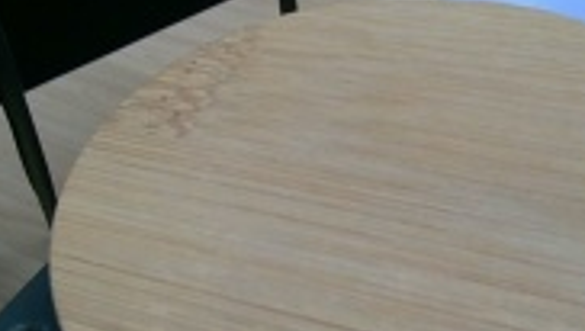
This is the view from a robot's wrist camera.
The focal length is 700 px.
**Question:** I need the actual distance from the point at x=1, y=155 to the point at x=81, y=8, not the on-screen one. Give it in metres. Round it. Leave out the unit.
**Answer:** 1.01

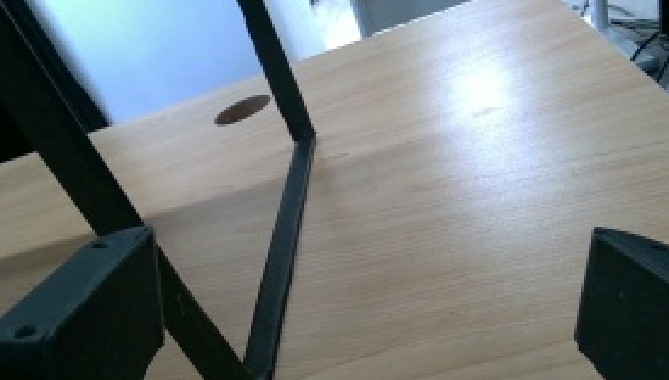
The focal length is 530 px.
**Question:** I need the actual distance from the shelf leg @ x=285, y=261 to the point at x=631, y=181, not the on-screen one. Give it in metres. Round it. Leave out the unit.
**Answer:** 0.14

